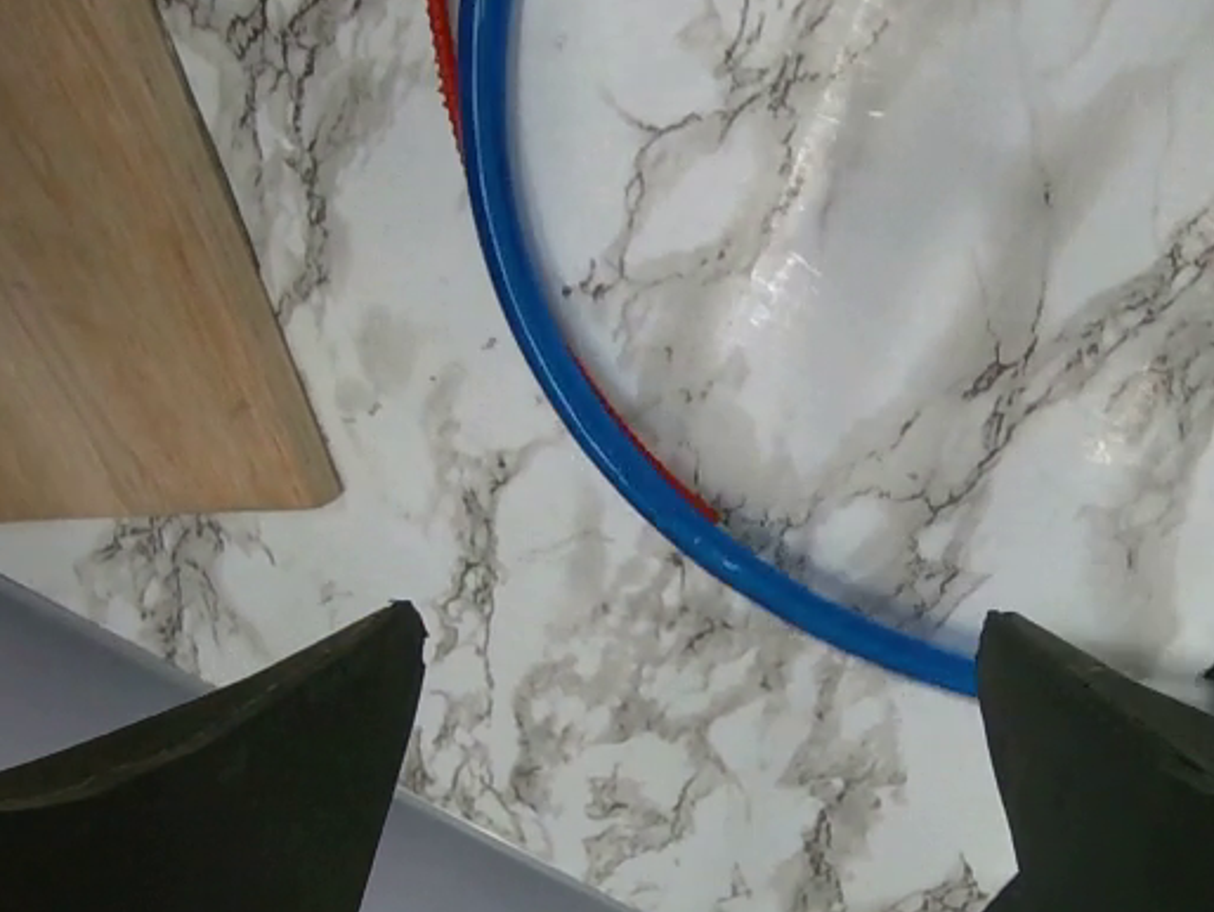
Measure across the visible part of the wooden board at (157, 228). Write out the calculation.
True span ≈ 17.0 cm
Opposite edges: (157, 15), (157, 511)
Span in pixels = 511 − 15 = 496 px
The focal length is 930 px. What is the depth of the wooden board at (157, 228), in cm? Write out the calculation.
Depth = focal length × true span ÷ span in pixels = 930 × 17.0 ÷ 496 = 31.9 cm
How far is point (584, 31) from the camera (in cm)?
23.6
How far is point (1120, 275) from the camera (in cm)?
22.9
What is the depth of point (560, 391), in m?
0.274
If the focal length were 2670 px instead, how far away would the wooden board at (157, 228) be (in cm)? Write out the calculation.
Depth = focal length × true span ÷ span in pixels = 2670 × 17.0 ÷ 496 = 91.5 cm
